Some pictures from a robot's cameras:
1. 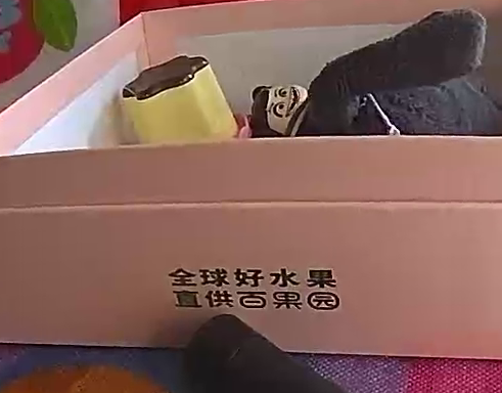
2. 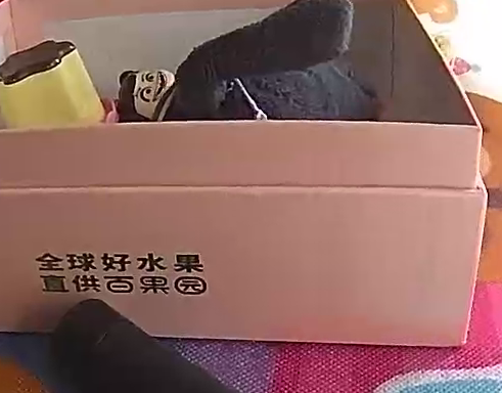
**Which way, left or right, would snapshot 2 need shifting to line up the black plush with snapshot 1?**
right

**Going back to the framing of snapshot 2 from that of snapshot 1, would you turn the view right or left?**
right

